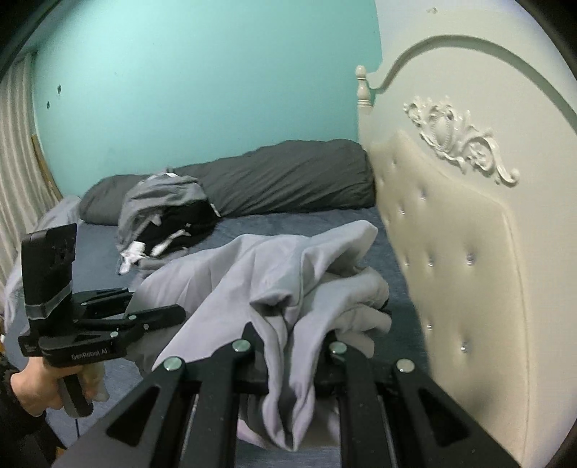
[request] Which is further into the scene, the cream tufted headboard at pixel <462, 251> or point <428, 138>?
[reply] Farther: point <428, 138>
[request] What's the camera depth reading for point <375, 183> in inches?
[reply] Its depth is about 30.4 in.
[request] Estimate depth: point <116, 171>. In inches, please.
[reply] That's 45.3 in.
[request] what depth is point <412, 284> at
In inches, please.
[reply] 19.9 in from the camera.
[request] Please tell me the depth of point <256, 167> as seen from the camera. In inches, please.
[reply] It's about 33.4 in away.
